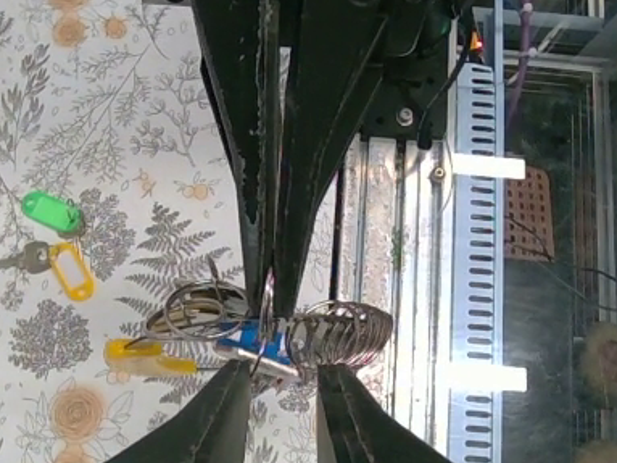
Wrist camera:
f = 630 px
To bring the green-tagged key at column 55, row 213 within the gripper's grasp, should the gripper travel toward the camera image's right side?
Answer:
No
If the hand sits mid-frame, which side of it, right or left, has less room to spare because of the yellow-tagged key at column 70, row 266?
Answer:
Left
